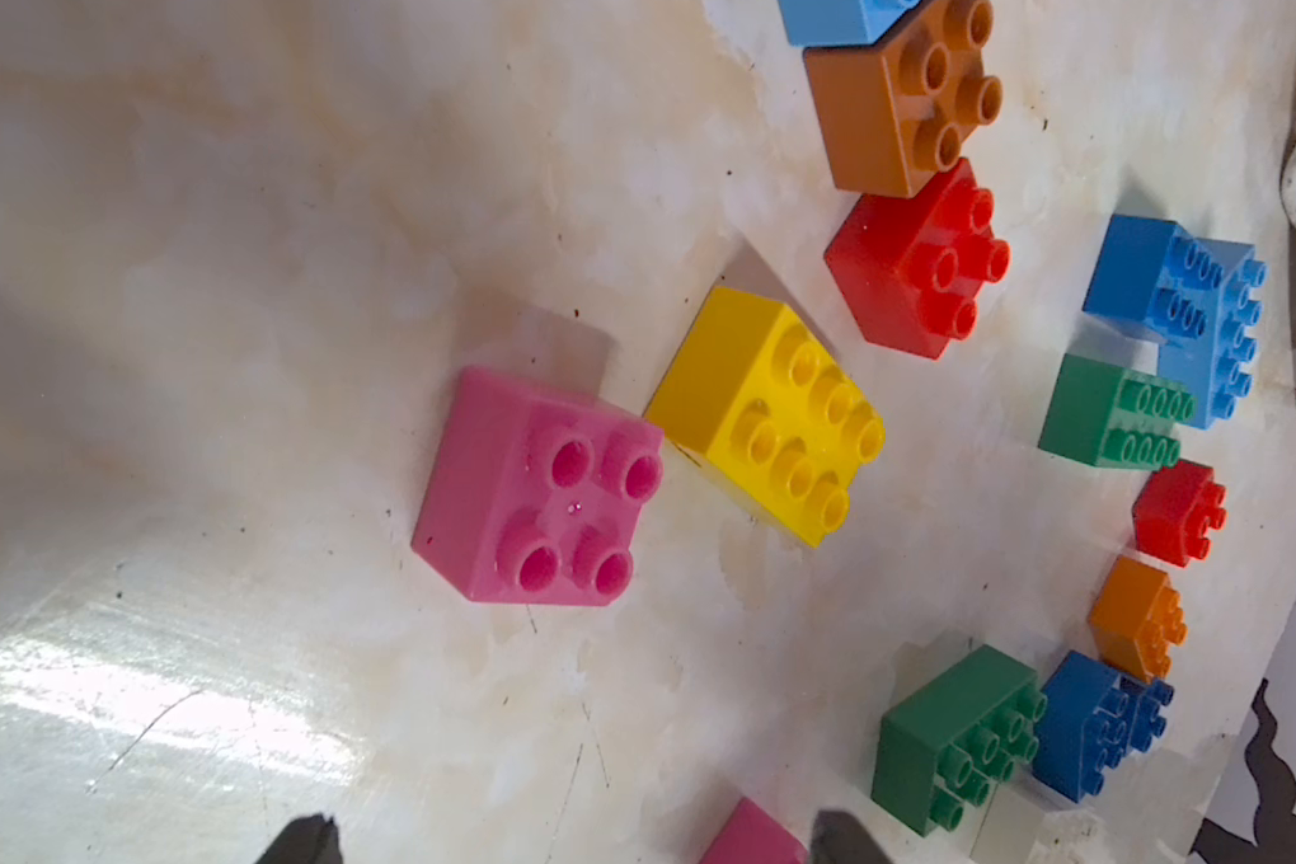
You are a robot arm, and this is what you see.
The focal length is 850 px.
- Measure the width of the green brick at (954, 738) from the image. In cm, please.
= 3.9
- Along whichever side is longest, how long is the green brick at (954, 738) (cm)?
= 6.8
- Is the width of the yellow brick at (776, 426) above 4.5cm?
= Nope
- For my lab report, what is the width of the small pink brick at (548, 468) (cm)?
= 3.5
